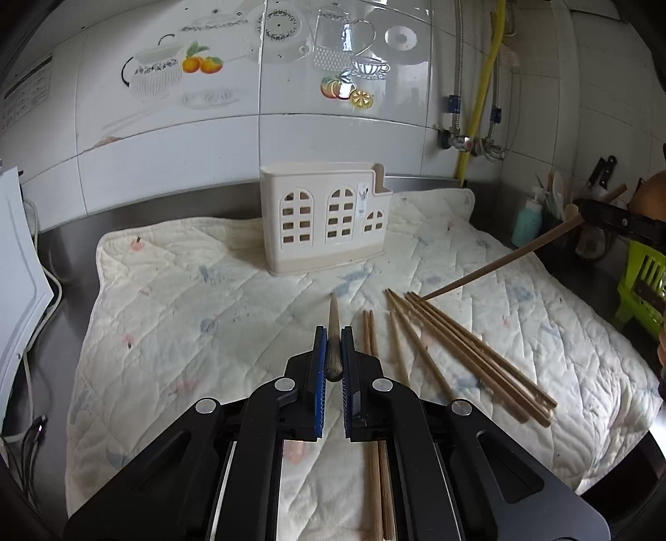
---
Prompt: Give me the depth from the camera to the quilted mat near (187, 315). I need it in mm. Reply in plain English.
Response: Approximately 266 millimeters.

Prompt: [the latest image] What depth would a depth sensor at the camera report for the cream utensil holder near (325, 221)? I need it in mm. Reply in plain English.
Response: 338 millimeters.

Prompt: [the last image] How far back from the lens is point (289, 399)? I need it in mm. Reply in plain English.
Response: It's roughly 74 millimeters from the lens.

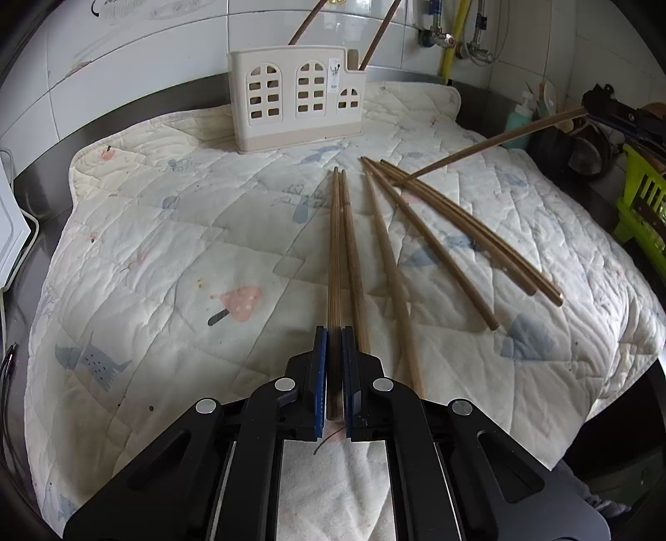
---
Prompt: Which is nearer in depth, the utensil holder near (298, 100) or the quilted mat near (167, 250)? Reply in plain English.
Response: The quilted mat is nearer the lens.

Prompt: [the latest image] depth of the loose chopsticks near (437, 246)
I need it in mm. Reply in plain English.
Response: Roughly 180 millimeters.

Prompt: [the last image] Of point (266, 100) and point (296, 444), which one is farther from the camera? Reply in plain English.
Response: Looks like point (266, 100).

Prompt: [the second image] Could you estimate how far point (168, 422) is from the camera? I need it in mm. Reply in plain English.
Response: Maybe 91 millimeters.

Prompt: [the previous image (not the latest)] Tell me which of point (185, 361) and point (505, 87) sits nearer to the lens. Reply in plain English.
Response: It looks like point (185, 361) is nearer.

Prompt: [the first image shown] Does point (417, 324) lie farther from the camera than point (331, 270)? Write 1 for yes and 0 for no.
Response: 0

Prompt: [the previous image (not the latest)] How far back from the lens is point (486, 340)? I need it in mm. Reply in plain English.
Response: It's roughly 255 millimeters from the lens.

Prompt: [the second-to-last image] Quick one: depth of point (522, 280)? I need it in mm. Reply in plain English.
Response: Close to 363 millimeters.

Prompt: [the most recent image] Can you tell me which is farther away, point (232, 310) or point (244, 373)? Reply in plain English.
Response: Point (232, 310) is further away.

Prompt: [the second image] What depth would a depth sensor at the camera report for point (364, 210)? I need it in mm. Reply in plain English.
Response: Close to 212 millimeters.

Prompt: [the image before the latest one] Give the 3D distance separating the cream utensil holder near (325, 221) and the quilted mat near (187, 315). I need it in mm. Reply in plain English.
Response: approx 214 millimeters

